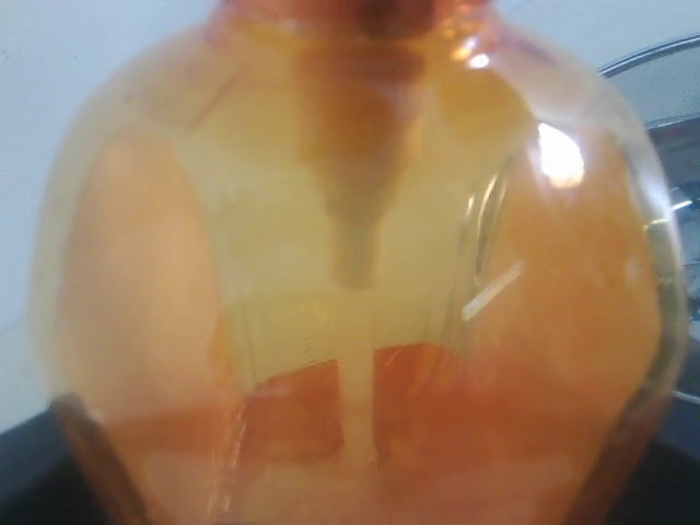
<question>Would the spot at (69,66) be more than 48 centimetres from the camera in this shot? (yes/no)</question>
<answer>No.</answer>
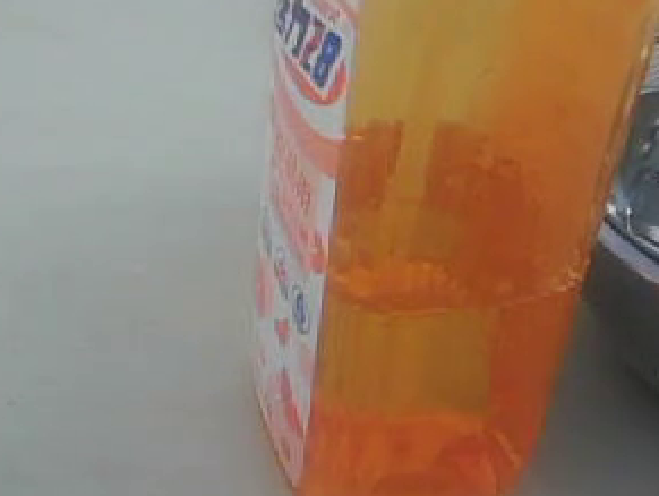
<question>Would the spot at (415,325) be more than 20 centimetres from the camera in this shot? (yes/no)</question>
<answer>Yes.</answer>
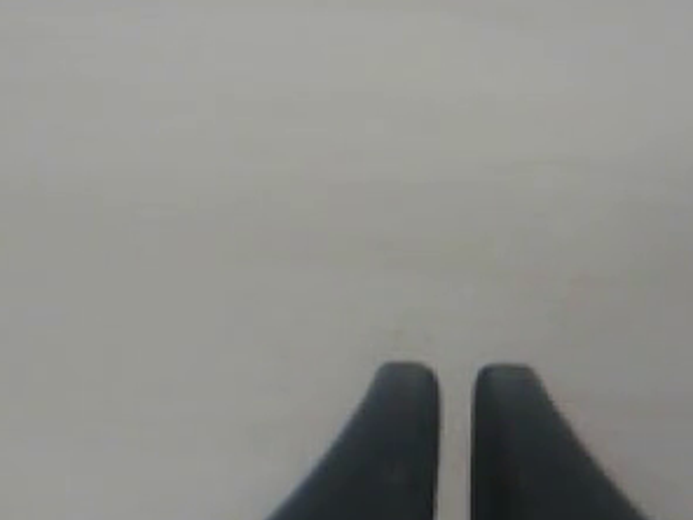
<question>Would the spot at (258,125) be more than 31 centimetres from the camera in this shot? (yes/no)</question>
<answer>Yes.</answer>
